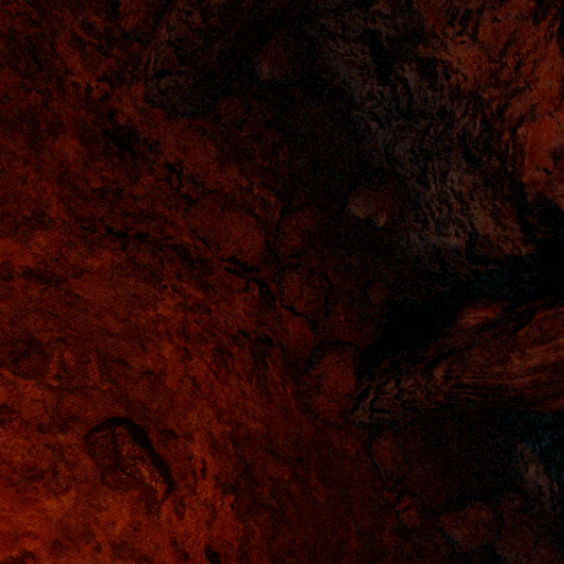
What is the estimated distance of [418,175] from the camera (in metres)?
2.86

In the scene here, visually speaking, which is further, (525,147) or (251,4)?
(525,147)

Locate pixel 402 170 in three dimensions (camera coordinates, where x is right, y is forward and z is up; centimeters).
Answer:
(57, 293, 52)

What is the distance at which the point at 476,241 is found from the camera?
2711mm

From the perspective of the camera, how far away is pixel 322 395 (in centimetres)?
230

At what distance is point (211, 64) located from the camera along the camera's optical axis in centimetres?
226

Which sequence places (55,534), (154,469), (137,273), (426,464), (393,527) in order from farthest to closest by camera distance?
(426,464)
(393,527)
(137,273)
(154,469)
(55,534)

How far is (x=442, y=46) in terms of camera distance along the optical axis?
105 inches

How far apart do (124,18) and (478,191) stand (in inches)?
65.0

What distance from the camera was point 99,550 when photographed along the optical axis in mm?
1567

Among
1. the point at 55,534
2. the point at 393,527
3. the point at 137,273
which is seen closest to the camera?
the point at 55,534

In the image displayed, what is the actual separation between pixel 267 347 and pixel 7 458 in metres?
1.08

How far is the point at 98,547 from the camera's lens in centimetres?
157

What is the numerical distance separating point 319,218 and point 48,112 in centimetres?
119

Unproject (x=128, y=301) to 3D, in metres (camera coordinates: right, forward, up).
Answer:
(-0.56, 2.02, -0.08)

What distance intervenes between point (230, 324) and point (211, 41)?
104 cm

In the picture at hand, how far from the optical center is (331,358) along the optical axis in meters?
2.38

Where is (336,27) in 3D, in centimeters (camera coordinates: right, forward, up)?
(24, 290, 118)

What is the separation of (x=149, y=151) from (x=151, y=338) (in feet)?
2.72

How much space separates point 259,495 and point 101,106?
1.60 meters

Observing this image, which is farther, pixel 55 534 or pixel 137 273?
pixel 137 273

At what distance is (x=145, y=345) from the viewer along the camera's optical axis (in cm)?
195

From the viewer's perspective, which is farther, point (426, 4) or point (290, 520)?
point (426, 4)
